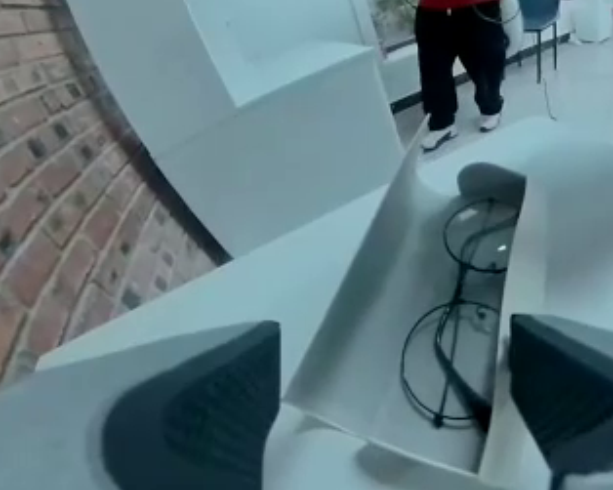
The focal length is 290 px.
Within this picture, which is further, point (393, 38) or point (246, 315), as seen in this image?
point (393, 38)

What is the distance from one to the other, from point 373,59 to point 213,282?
64.1 centimetres

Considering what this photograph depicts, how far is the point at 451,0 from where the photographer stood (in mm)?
791

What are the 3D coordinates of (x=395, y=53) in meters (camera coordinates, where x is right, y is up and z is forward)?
(0.580, 1.389, 1.777)

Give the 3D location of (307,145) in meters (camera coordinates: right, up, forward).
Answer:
(-0.005, 0.253, 0.739)

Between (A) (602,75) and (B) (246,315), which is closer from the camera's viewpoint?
(B) (246,315)

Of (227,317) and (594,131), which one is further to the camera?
(594,131)

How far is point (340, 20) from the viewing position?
1.503 meters

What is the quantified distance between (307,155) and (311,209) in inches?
6.76

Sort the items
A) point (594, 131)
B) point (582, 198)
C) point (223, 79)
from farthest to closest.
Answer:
point (594, 131) > point (223, 79) > point (582, 198)

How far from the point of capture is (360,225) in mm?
222

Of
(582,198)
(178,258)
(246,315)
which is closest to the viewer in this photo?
(582,198)

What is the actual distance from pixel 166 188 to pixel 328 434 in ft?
2.857

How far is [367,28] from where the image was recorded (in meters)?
1.545

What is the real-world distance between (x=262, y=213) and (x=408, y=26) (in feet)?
6.558

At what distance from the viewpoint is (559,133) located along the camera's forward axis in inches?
6.91

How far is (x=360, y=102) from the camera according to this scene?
68.2 centimetres

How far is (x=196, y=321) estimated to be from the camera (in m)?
0.237

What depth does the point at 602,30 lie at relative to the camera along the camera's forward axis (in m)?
1.239

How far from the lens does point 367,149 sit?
76.8 centimetres

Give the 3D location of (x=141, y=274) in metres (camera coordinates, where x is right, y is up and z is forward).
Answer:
(-0.342, -0.068, 0.623)

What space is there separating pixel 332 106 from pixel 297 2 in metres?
1.304

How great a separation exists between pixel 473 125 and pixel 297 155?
3.872 ft
